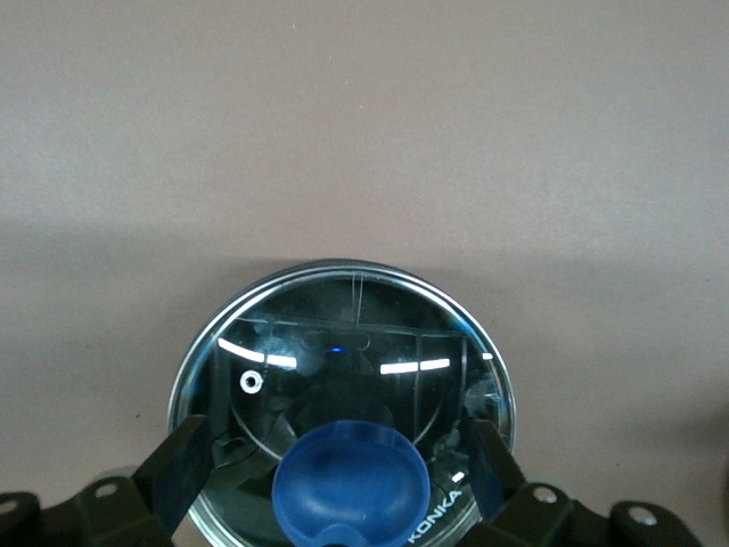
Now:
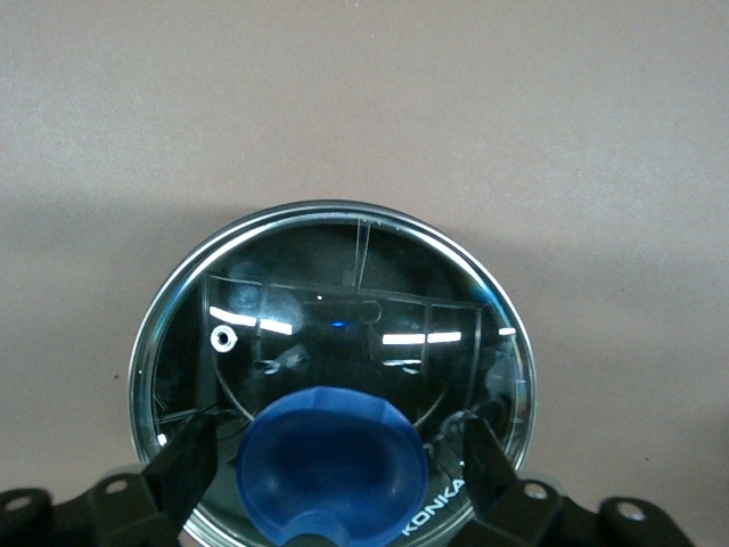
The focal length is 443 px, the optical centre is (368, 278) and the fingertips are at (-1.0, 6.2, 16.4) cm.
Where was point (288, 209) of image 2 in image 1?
[298, 271]
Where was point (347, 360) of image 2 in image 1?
[350, 388]
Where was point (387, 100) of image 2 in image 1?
[375, 161]
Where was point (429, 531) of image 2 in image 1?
[431, 538]
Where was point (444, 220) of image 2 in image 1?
[430, 262]
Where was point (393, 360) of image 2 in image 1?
[391, 388]
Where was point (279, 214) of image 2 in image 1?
[290, 276]
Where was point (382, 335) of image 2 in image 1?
[379, 365]
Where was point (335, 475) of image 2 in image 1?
[353, 494]
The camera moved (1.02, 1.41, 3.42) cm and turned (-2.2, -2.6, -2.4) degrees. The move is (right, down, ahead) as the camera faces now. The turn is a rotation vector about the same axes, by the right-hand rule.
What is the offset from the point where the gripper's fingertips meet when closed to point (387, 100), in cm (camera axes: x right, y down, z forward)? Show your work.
Match in image 1: (375, 161)
Lens distortion: small
With the camera's turn undone = (375, 161) rotated by (2.2, 2.6, 2.4) degrees = (401, 143)
Parallax in y = 143 − 100 = 43 px
Pixels from centre = 143 − 278 = -135 px
Depth = (focal length × move down − pixels from centre × move ahead) ÷ parallax = (443 × 1.41 − (-135) × 3.42) ÷ 43 = (624.63 − (-461.7)) ÷ 43 = 1086.33 ÷ 43 = 25.3 cm
Right of the camera = (x − centre x) × depth ÷ focal length = (387 − 368) × 25.3 ÷ 443 = 1.1 cm
Down from the camera = (y − centre y) × depth ÷ focal length = (100 − 278) × 25.3 ÷ 443 = -10.2 cm
From the fingertips = (right, down, depth) − fingertips = (1.1, -10.2, 25.3) − (-1.0, 6.2, 16.4) = (2.1, -16.4, 8.9) cm
Would closing now pinch that exact spot? no
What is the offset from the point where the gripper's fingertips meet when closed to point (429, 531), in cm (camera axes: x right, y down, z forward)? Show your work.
Match in image 1: (431, 538)
Lens distortion: small
With the camera's turn undone = (431, 538) rotated by (2.2, 2.6, 2.4) degrees = (440, 520)
Parallax in x = 440 − 429 = 11 px
Pixels from centre = 440 − 368 = 72 px
Depth = (focal length × move right − pixels from centre × move ahead) ÷ parallax = (443 × 1.02 − 72 × 3.42) ÷ 11 = (451.86 − 246.24) ÷ 11 = 205.62 ÷ 11 = 18.7 cm
Right of the camera = (x − centre x) × depth ÷ focal length = (429 − 368) × 18.7 ÷ 443 = 2.6 cm
Down from the camera = (y − centre y) × depth ÷ focal length = (531 − 278) × 18.7 ÷ 443 = 10.7 cm
From the fingertips = (right, down, depth) − fingertips = (2.6, 10.7, 18.7) − (-1.0, 6.2, 16.4) = (3.6, 4.5, 2.3) cm
Would closing now pinch that exact spot? no
